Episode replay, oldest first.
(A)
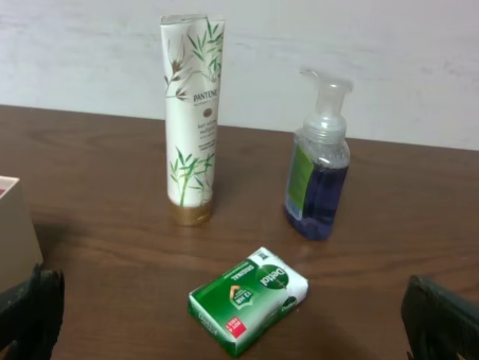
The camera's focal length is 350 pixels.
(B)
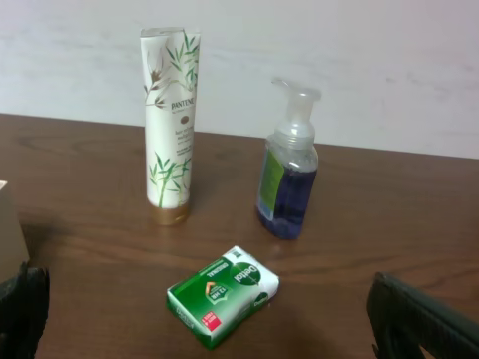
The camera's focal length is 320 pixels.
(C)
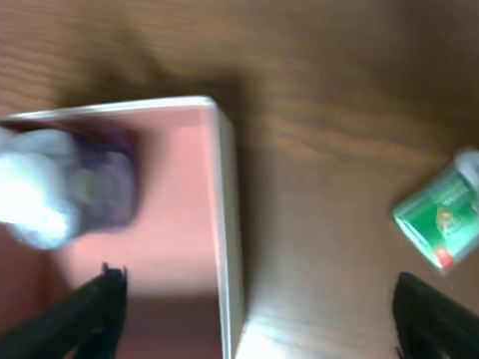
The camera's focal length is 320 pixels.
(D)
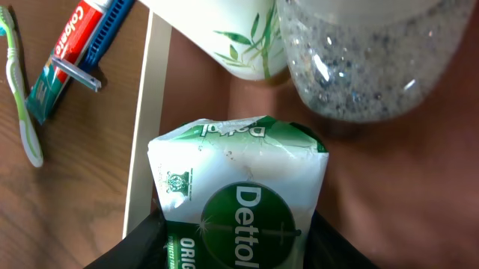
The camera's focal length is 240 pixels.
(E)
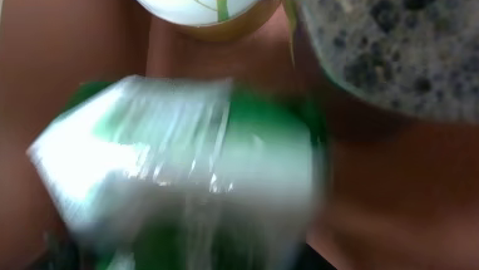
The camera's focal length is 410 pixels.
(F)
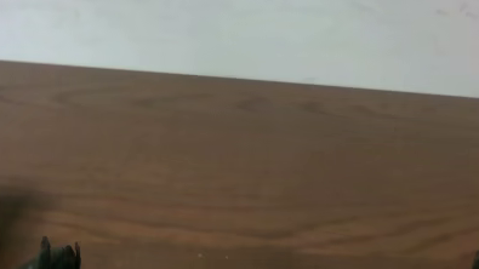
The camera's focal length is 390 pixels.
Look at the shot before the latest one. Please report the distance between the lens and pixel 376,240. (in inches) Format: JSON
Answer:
{"result_in": 5.5}
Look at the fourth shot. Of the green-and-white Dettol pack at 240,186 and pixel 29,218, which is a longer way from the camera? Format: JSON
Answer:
{"result": "pixel 29,218"}
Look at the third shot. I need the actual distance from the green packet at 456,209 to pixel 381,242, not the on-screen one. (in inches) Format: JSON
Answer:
{"result_in": 2.6}
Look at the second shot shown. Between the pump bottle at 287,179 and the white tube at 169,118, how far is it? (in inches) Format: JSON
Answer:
{"result_in": 5.3}
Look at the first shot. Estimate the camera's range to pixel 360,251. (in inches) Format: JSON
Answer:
{"result_in": 14.5}
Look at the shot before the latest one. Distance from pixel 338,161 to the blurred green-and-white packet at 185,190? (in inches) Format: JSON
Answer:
{"result_in": 3.1}
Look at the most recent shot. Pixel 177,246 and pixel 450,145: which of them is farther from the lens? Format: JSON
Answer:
{"result": "pixel 450,145"}
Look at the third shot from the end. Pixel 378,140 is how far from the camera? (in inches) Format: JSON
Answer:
{"result_in": 5.8}
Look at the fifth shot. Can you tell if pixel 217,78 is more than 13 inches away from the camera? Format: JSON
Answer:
{"result": false}
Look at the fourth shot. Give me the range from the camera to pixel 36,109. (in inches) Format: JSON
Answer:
{"result_in": 9.2}
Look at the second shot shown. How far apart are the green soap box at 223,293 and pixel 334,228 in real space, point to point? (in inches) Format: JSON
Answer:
{"result_in": 7.8}
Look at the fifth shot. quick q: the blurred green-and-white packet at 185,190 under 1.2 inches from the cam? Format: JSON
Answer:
{"result": false}
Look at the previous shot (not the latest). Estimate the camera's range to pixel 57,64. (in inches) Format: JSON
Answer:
{"result_in": 3.7}
